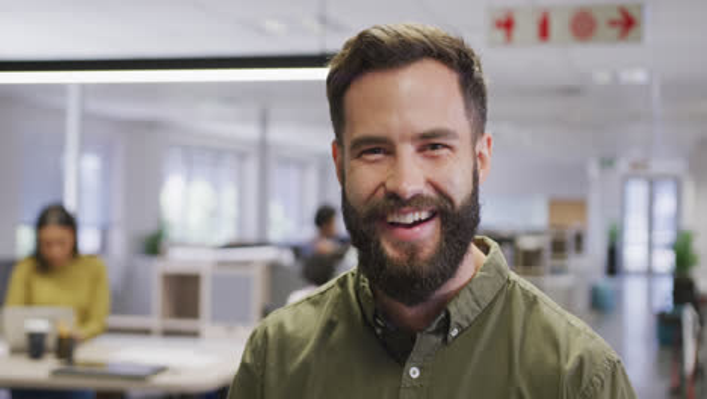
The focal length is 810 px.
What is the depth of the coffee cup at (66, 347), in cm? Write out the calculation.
Edges: (67, 335), (67, 363)
Actual size ≈ 12.3 cm
Size in the image = 363 - 335 = 28 px
Distance = focal length × actual size / size in the image = 810 × 12.3 / 28 = 355.8 cm
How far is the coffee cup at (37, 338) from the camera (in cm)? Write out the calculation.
Edges: (37, 318), (37, 359)
Actual size ≈ 18.2 cm
Size in the image = 359 - 318 = 41 px
Distance = focal length × actual size / size in the image = 810 × 18.2 / 41 = 359.6 cm
